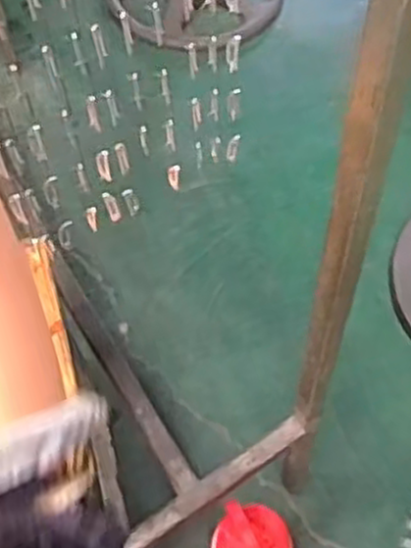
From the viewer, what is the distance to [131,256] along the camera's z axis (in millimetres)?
1692

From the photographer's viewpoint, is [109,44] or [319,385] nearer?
[109,44]

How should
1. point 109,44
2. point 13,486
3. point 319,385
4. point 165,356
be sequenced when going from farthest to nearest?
point 165,356 > point 319,385 > point 109,44 > point 13,486

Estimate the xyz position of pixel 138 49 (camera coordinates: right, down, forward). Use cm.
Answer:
(-4.6, -15.4, 51.5)

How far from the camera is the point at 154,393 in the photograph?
61.05 inches

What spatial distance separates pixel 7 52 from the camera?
1.508 feet

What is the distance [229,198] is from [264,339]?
1.079ft

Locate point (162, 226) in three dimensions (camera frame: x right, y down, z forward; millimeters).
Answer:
(-94, -106, 1707)

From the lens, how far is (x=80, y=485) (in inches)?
13.60

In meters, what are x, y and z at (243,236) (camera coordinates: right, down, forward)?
(0.085, -0.083, 1.685)

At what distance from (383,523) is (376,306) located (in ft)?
1.35

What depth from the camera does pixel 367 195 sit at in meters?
0.60

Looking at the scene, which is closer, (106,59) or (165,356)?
(106,59)

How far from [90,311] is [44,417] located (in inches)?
35.51

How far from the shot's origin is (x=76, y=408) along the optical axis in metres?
0.34

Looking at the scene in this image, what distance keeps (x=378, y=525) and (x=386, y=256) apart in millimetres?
534

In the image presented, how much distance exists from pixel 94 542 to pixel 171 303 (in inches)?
52.63

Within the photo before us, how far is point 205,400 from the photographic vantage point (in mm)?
1572

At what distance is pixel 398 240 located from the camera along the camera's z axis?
1.67m

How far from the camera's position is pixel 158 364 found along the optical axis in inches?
63.68

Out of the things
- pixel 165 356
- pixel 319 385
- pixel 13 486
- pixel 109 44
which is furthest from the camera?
pixel 165 356

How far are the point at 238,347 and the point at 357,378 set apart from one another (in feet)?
0.82
